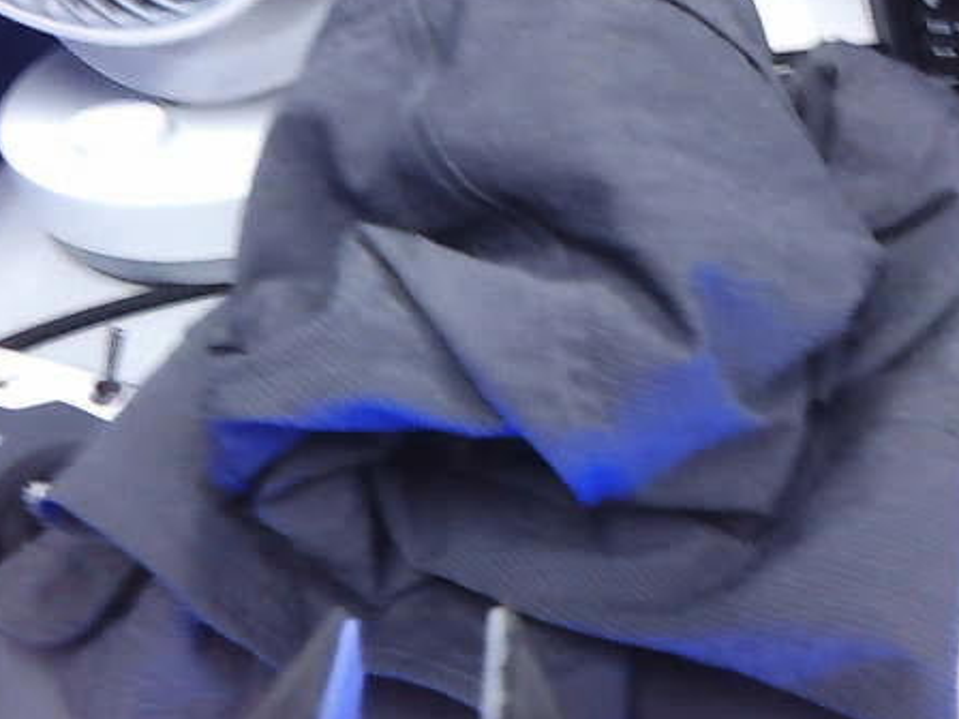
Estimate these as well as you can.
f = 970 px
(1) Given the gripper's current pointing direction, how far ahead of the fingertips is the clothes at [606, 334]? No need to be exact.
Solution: Estimated 4 inches.
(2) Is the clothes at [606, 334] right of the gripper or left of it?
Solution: Right, no doubt.
